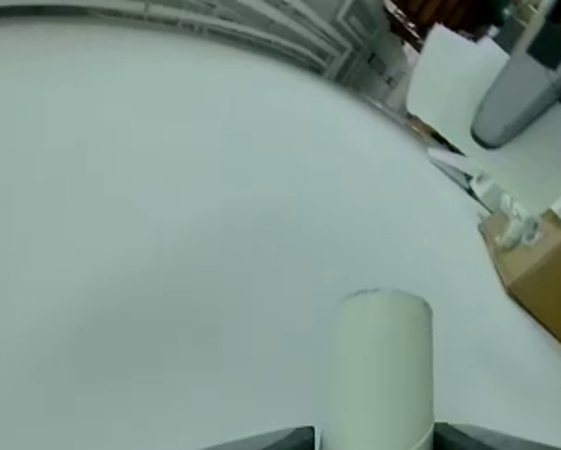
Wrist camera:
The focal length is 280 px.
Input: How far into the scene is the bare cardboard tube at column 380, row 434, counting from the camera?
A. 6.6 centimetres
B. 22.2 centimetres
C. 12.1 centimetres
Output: A.
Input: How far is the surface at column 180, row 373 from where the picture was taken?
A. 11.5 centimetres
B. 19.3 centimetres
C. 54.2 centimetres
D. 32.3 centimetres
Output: B.
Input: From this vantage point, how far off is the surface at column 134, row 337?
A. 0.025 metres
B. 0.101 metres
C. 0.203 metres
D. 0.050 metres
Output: C.
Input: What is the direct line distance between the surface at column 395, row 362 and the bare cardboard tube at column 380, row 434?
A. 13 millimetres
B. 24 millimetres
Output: B.
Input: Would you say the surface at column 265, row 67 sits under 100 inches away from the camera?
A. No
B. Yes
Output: B.
